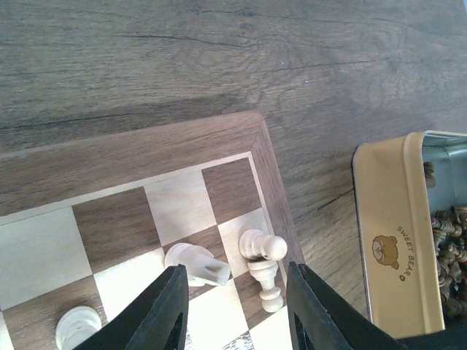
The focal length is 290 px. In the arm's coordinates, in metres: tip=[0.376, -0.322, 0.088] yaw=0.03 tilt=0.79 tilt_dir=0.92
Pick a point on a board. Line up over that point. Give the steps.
Board: pixel (90, 248)
Spot straight below the gripper: (219, 275)
Offset right in the image ~ -0.041 m
Offset up in the image ~ 0.010 m
Image right, in the arm's axes = (cos(yaw), sin(yaw)) = (cos(0.03), sin(0.03)) = (1.000, 0.030)
Image up, in the arm's axes = (-sin(yaw), cos(yaw)) = (-0.030, 1.000)
Move = offset right * image right + offset up * image up = -0.041 * (1.000, 0.030) + 0.010 * (-0.030, 1.000) = (-0.041, 0.009) m
Goal = tip + move = (0.376, -0.322) + (-0.041, 0.009) = (0.335, -0.313) m
Distance to move = sqrt((-0.041)**2 + 0.009**2) = 0.042 m
Already lined up (within 0.02 m)? 0.042 >= 0.02, so no
